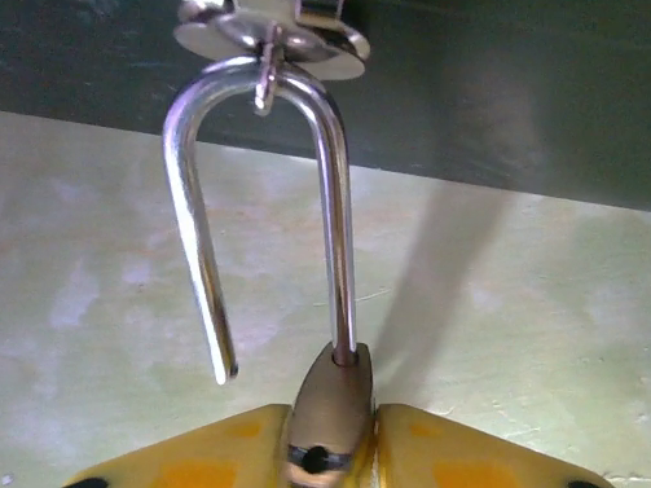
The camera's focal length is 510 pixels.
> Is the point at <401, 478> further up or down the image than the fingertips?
In the image, the point at <401, 478> appears further down.
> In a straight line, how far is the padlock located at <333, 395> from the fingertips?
Something like 1.2 centimeters.
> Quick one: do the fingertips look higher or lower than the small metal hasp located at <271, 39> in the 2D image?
The fingertips are lower in the 2D image.
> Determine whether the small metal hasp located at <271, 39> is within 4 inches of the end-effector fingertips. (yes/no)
Yes
